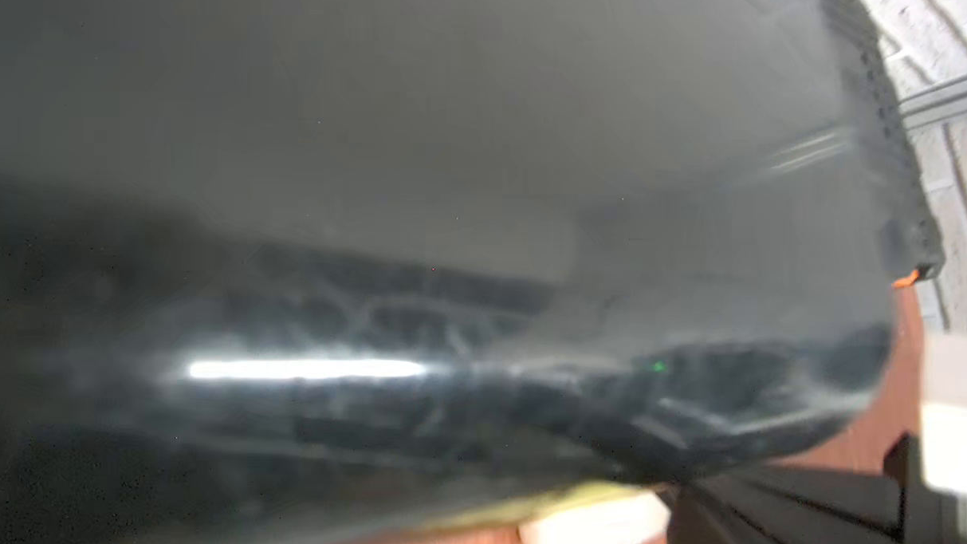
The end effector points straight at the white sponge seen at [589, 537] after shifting 91mm right and 182mm down.
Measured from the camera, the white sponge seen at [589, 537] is 278mm away.
